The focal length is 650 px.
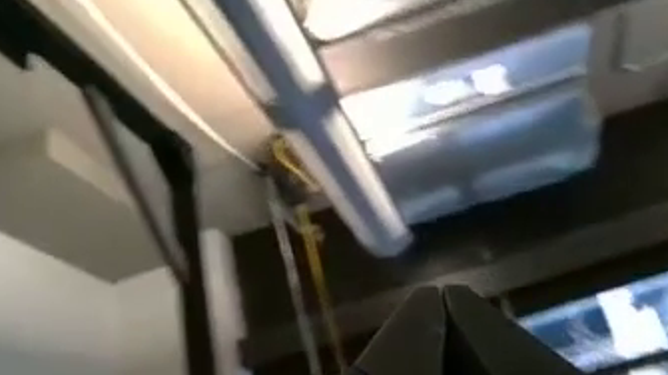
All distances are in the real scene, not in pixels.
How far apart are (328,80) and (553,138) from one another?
1.666 m

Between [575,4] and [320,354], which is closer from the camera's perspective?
[575,4]

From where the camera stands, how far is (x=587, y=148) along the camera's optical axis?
11.030 feet

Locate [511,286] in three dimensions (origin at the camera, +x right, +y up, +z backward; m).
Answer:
(1.002, -0.556, -3.571)

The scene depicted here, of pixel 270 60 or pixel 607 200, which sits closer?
pixel 270 60

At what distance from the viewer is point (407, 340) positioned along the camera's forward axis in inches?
3.22

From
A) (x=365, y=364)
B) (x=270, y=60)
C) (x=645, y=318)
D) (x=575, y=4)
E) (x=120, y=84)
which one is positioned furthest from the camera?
(x=645, y=318)

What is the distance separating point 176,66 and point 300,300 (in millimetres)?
1660

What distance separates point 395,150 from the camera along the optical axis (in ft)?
9.751

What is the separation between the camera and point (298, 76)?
1.840m

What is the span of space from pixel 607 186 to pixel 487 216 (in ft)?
2.317

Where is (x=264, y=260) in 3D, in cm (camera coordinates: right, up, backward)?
(-43.7, -46.6, -416.6)

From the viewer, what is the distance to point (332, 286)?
12.667 feet

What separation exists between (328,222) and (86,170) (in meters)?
1.407

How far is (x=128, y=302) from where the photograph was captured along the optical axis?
4.137 m

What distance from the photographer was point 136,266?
422.5 cm

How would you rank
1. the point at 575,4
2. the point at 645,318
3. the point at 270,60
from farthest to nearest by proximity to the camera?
1. the point at 645,318
2. the point at 575,4
3. the point at 270,60

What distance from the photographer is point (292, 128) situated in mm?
1950

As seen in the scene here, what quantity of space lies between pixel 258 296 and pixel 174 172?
3136mm

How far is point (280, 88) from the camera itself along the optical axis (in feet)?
6.090

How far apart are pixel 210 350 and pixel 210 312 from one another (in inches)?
2.42

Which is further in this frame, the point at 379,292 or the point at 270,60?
the point at 379,292

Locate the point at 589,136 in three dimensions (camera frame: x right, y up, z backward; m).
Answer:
(1.320, 0.263, -3.256)
